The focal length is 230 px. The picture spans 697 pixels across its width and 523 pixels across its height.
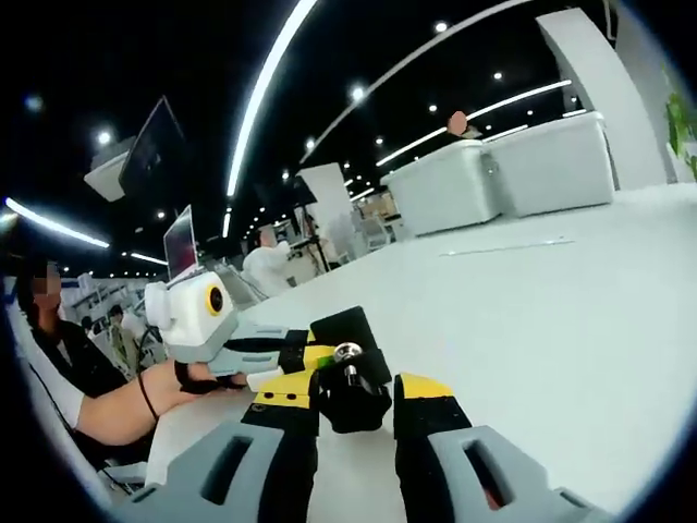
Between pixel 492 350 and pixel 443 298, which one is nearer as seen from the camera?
pixel 492 350

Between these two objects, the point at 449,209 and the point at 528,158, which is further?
the point at 449,209

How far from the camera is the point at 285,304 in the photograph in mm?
547

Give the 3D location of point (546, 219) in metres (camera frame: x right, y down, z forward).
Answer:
(0.483, -0.114, 0.440)

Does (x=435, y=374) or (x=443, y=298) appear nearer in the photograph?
(x=435, y=374)

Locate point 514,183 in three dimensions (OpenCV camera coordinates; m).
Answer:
(0.454, -0.233, 0.530)

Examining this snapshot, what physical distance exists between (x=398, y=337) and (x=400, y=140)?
4.884 meters

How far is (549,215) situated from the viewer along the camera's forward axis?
1.535 ft

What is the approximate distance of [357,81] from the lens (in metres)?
2.485

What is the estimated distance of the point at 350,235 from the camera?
357.8cm

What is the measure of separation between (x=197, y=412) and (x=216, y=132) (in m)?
3.287

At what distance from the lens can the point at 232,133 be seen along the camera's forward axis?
7.992 ft

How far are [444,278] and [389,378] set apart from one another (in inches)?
9.50

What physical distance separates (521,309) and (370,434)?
0.173m

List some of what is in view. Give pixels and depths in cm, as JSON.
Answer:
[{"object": "clamp", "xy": [351, 384], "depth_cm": 10.3}]

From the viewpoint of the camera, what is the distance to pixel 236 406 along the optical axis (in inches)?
6.74

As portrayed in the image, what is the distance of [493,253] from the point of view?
1.210 feet

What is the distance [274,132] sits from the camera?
300.3 centimetres
